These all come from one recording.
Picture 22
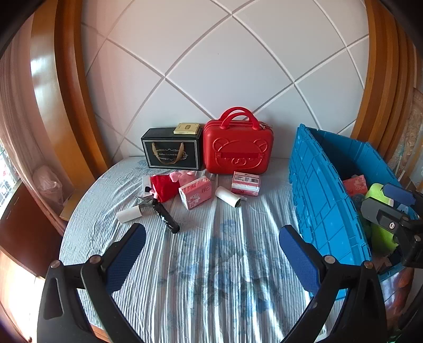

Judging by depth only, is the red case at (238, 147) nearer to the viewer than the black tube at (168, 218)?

no

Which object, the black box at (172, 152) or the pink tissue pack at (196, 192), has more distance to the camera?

The black box sits farther back.

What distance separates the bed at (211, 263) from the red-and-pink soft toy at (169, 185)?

Roughly 32.9 cm.

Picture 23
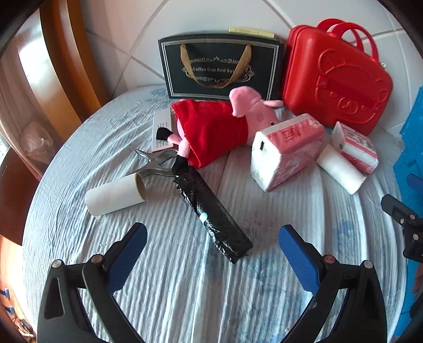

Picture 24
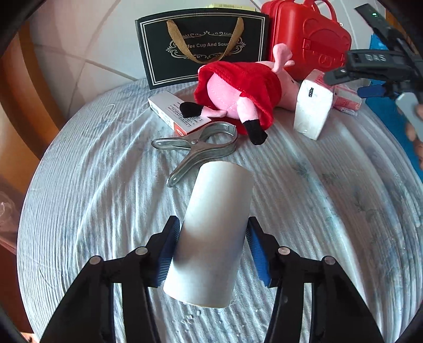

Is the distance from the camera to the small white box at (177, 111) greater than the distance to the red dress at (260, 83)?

yes

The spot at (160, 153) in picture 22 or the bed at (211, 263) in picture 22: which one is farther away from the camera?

The farther one is the spot at (160, 153) in picture 22.

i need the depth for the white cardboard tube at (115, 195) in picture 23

The white cardboard tube at (115, 195) in picture 23 sits about 20.1 cm away.

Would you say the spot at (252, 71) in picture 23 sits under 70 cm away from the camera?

yes

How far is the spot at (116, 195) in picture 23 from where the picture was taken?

About 20.1 cm.

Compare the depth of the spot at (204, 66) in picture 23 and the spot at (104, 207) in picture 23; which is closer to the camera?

The spot at (104, 207) in picture 23 is nearer.

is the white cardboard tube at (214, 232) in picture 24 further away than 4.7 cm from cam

yes

